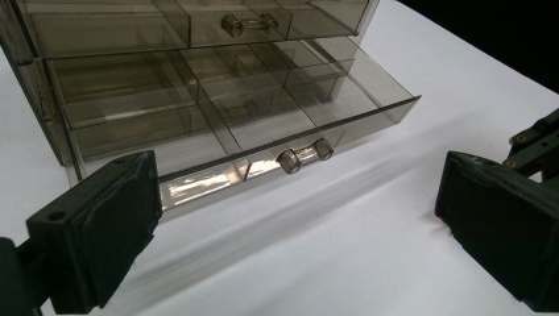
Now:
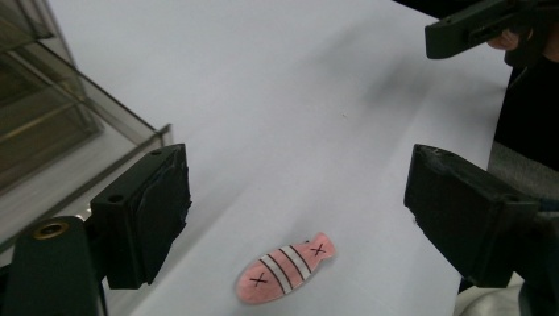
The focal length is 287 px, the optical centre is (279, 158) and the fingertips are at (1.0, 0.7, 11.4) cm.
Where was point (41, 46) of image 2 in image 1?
[351, 38]
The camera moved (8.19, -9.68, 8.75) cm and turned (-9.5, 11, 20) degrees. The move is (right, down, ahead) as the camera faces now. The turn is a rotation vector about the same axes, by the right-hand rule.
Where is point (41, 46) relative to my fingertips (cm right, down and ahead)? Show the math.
Match in image 1: (351, 38)
Lens distortion: small
Without the rotation = (351, 38) rotated by (9.5, -11, -20) degrees = (242, -29)
Shift in x = 242 − 41 = 201 px
Pixels from centre = 242 − 279 = -37 px
Depth = (focal length × move right − pixels from centre × move ahead) ÷ shift = (287 × 8.19 − (-37) × 8.75) ÷ 201 = (2350.53 − (-323.75)) ÷ 201 = 2674.28 ÷ 201 = 13.3 cm
Right of the camera ≈ -11.2 cm
Down from the camera ≈ -5.2 cm
From the fingertips = (right, down, depth) − fingertips = (-11.2, -5.2, 13.3) − (1.0, 0.7, 11.4) = (-12.2, -5.9, 1.9) cm
If I closed now, would that point be between the fingertips? no
